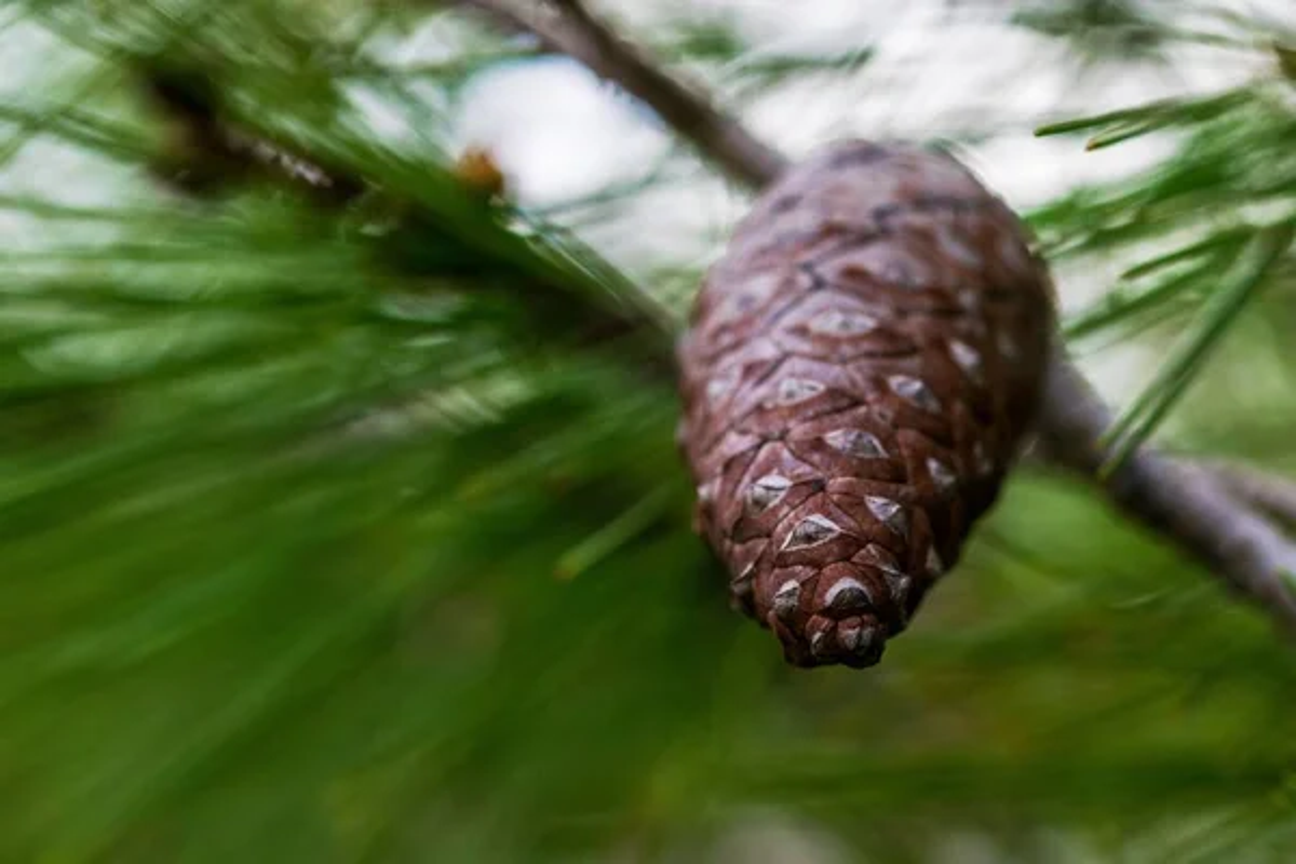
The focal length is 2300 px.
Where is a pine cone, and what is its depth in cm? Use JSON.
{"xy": [858, 389], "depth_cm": 26.2}
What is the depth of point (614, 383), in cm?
34.0
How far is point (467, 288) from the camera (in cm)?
32.7
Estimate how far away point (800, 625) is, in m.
0.235
